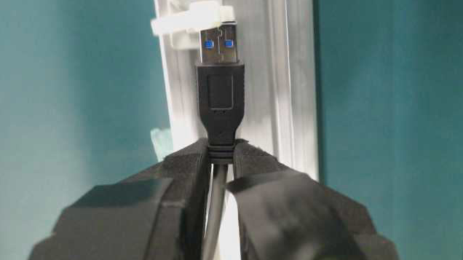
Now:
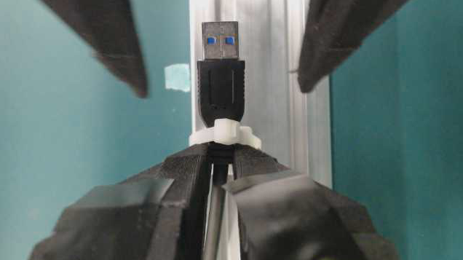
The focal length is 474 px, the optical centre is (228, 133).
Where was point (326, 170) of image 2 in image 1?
[307, 37]
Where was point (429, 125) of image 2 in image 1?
out of view
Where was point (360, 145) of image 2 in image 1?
[347, 1]
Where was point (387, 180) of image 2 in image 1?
[375, 38]
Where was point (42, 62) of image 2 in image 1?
out of view
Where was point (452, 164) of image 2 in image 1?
[447, 17]
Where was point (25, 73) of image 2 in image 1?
out of view
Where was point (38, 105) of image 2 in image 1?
out of view
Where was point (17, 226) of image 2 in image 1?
out of view
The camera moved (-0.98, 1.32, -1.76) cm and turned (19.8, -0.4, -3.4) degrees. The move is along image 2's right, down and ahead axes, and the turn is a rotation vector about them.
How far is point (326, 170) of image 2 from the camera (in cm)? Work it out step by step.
Same point in image 1: (307, 37)
Lens distortion: small
With the camera's turn undone = (307, 37) rotated by (-19.8, 0.4, 3.4) degrees = (310, 207)
Disparity in y = 207 - 170 = 37 px
Pixels from centre = 207 - 133 = 74 px
Depth = (focal length * move down - pixels from centre * move ahead) / disparity = (474 * 1.32 - 74 * (-1.76)) / 37 = (625.68 - (-130.24)) / 37 = 755.92 / 37 = 20.4 cm
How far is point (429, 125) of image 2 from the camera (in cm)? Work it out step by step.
Same point in image 1: out of view, so can't triangulate
Depth: about 23.6 cm
